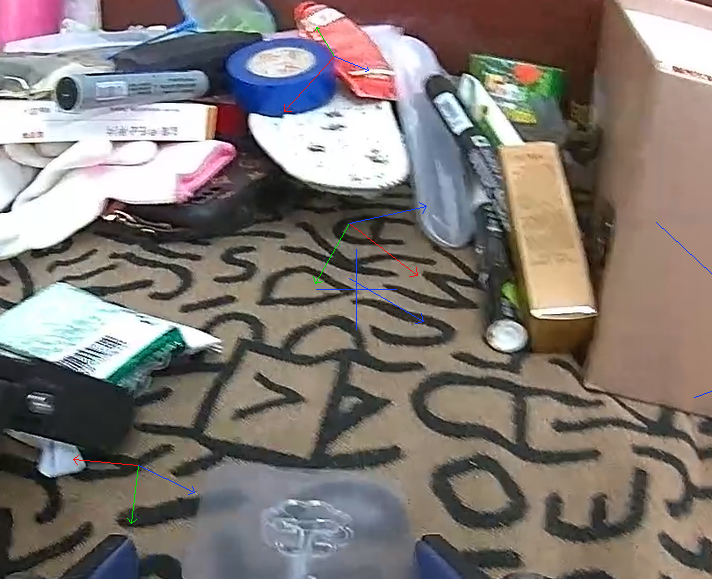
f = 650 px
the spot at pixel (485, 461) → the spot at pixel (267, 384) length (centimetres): 7.6
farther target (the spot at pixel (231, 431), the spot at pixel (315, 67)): spot at pixel (315, 67)
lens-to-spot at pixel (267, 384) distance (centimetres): 21.6
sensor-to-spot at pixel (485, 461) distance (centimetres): 19.2
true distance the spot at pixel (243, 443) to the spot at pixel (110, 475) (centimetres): 4.1
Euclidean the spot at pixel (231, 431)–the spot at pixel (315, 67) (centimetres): 21.8
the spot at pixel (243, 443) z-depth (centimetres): 19.1
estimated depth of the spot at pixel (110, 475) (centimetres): 17.5
